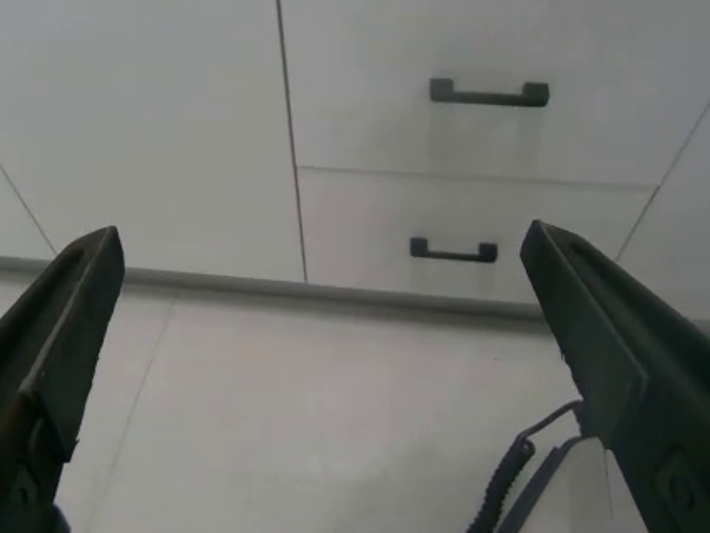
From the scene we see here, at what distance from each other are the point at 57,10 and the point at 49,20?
0.050 ft

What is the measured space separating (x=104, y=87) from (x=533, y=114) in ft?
1.356

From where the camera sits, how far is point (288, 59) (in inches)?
19.23

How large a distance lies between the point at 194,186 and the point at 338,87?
218mm

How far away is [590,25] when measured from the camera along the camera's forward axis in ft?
1.480

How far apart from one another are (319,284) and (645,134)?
0.453 metres

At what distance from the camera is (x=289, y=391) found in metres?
0.756

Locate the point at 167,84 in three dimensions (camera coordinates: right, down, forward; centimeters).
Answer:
(-18.1, -17.7, 51.7)

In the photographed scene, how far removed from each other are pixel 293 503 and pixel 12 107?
0.561m

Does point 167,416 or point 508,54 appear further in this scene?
point 167,416

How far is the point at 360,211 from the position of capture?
25.03 inches

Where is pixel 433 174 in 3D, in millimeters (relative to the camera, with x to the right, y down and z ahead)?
(80, -95, 584)

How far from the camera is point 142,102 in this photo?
53.7 centimetres

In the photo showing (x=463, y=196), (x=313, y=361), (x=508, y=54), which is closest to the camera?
(x=508, y=54)

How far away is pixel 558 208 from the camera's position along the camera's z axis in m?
0.609

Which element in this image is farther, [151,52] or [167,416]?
[167,416]

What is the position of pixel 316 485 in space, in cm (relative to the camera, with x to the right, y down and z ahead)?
(-4.8, 27.4, 68.3)

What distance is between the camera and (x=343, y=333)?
2.678 feet

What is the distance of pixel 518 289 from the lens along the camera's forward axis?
727 mm

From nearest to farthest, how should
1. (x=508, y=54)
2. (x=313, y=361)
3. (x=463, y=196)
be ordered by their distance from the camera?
(x=508, y=54) → (x=463, y=196) → (x=313, y=361)

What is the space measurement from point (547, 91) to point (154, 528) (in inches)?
25.02

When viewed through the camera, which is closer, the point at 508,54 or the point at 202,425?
the point at 508,54

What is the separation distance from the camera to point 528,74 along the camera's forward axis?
0.487 meters
